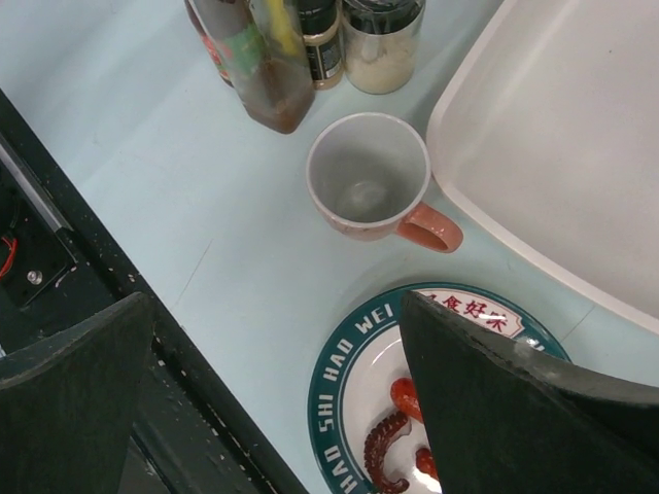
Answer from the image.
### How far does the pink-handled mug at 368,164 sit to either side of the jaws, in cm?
Looks like 7cm to the right.

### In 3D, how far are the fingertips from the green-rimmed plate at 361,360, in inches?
Around 9in to the green-rimmed plate at 361,360.

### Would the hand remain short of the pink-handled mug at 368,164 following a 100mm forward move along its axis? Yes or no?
Yes.

